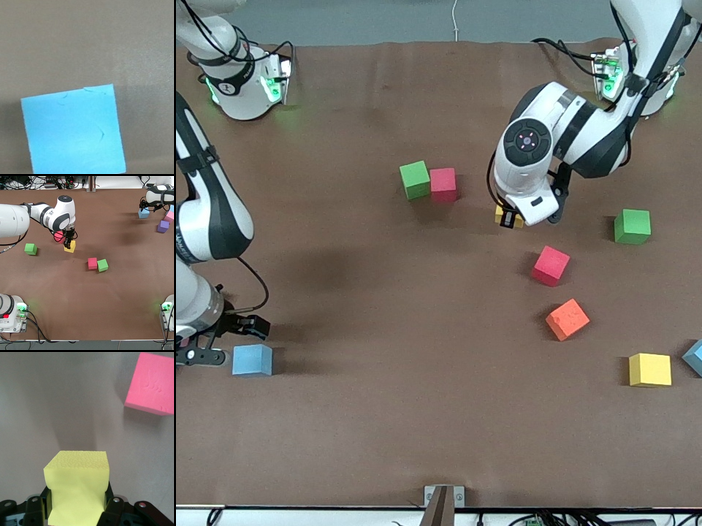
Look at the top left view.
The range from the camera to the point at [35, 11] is 248 millimetres.
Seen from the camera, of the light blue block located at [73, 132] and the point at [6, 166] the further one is the point at [6, 166].
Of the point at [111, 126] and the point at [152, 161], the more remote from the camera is the point at [152, 161].
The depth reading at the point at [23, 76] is 247 millimetres.
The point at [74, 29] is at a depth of 246 millimetres.
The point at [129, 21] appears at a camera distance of 245 millimetres.
